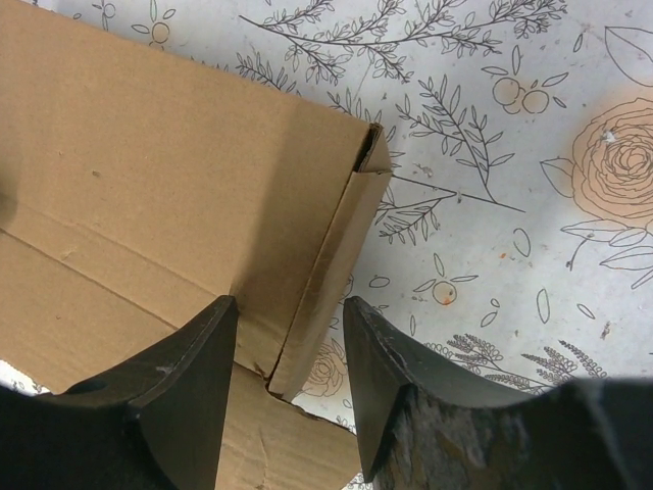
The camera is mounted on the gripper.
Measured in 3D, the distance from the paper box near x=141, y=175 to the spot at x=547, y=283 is 15.2 centimeters.
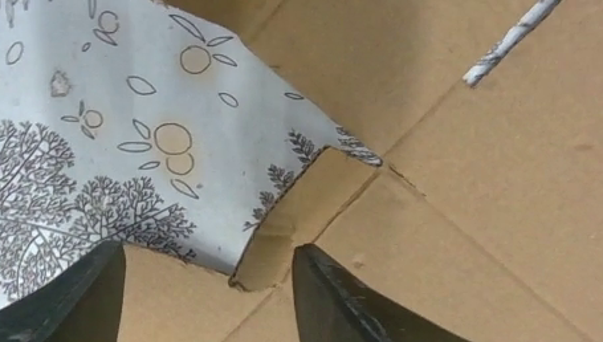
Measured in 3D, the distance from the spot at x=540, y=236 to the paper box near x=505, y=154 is 2.8 centimeters.
